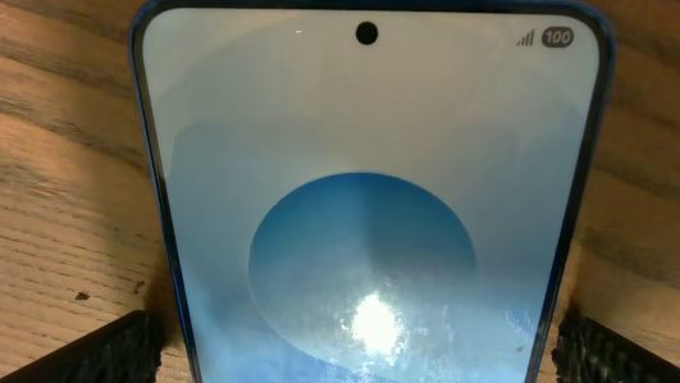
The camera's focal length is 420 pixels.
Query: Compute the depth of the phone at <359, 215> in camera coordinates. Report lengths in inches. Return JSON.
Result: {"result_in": 3.0}
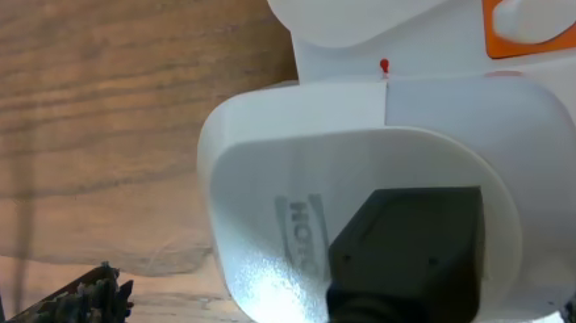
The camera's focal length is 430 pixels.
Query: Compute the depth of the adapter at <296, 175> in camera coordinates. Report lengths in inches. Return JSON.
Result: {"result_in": 2.8}
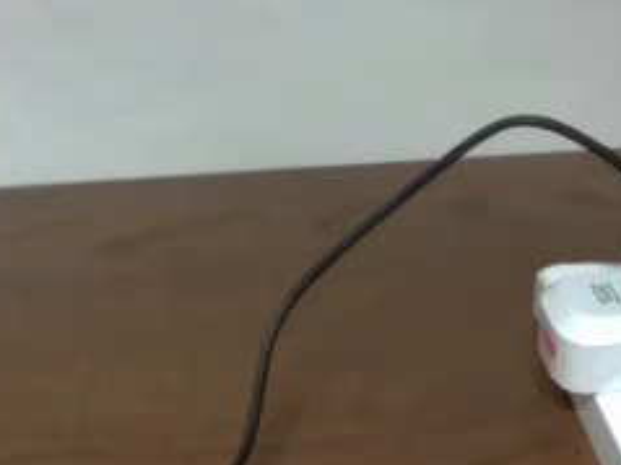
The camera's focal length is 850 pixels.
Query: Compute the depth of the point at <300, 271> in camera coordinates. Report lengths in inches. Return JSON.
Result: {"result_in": 19.4}
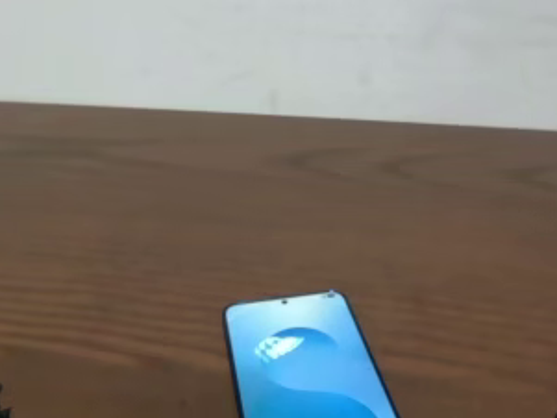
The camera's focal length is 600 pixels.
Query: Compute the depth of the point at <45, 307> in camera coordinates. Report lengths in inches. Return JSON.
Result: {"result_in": 14.3}
